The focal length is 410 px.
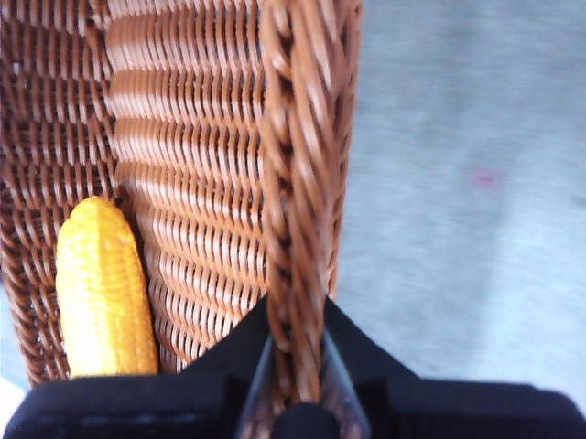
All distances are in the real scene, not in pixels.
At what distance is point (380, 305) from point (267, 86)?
0.158 m

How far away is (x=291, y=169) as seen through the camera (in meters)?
0.093

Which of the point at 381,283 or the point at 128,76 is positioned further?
the point at 381,283

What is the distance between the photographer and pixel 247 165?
0.533ft

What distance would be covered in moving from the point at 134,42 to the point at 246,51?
6.8 cm

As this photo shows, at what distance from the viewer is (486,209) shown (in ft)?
0.619

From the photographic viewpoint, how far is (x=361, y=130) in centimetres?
20.4

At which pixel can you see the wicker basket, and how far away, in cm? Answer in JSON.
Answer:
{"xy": [201, 183], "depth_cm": 17.7}

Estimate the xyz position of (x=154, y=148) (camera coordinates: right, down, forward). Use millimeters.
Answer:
(-67, -32, 191)

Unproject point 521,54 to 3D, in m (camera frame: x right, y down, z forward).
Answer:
(0.090, -0.067, 0.169)

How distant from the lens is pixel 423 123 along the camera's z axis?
191 mm

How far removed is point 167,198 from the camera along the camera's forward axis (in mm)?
191

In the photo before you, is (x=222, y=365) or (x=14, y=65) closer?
(x=222, y=365)

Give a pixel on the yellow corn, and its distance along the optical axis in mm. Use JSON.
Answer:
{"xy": [100, 293], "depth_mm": 192}

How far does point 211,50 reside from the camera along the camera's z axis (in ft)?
0.543

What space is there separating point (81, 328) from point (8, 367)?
291 mm

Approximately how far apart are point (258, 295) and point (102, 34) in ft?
0.495

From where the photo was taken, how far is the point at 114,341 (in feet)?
0.642
